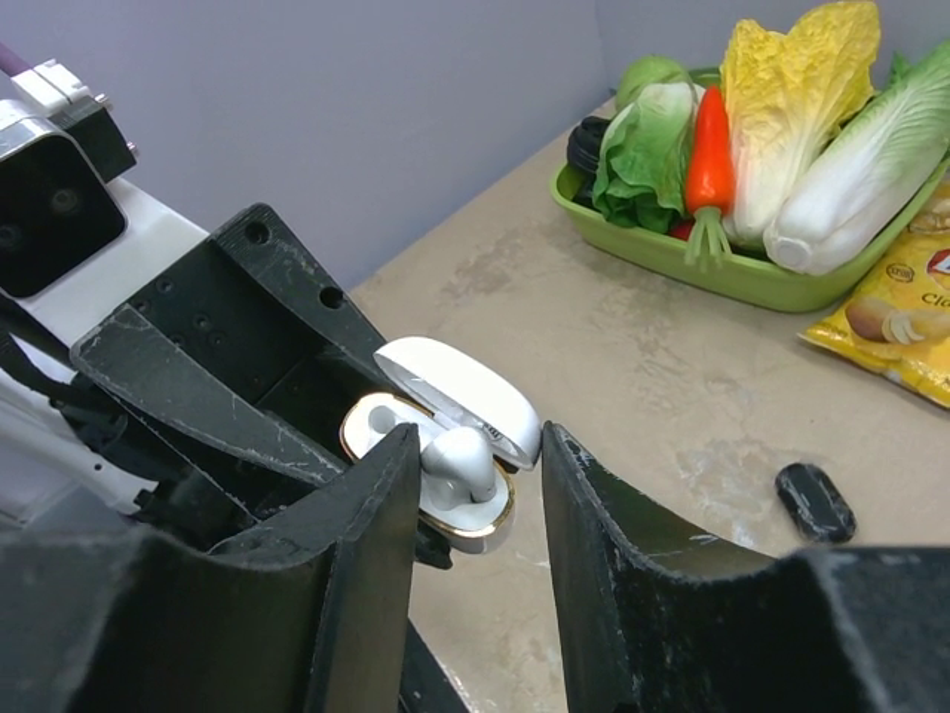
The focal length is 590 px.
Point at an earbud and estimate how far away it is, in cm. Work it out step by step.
Pixel: (456, 456)
Opposite edges: (432, 439), (495, 477)
Span in the image = √((495 - 432)² + (477 - 439)²) = 74 px
True span ≈ 1.8 cm
Depth = focal length · true span / span in the image = 590 · 1.8 / 74 = 14.4 cm
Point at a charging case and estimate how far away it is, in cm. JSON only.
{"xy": [456, 392], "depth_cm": 14.7}
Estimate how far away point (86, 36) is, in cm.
53.8
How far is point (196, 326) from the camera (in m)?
0.188
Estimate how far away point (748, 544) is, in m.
0.443
